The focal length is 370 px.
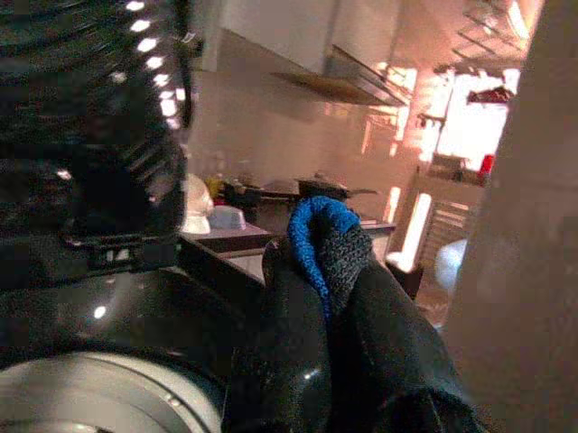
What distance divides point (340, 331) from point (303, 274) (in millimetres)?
12

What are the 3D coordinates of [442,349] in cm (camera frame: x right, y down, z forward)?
(2.6, 2.3, 6.3)

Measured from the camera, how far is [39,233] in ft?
1.051

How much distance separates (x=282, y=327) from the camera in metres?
0.061

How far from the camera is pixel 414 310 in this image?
6.8 cm

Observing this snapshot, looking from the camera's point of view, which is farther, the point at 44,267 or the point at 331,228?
the point at 44,267

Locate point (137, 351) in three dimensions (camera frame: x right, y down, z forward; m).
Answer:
(-0.180, 0.157, 0.425)

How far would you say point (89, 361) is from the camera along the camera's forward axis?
1.337ft

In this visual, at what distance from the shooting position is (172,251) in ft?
1.442

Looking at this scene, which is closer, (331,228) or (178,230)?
(331,228)

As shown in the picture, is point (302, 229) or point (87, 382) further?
point (87, 382)

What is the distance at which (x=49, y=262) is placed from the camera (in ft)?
1.114

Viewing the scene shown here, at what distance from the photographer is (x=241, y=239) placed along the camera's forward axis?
0.880 meters

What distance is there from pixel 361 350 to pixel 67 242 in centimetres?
35.9

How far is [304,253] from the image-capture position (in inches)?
2.89

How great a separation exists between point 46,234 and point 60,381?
166mm

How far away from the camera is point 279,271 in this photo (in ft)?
0.234

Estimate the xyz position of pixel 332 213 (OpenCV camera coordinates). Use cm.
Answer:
(0.9, -0.1, 8.3)

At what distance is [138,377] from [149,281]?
0.107 meters
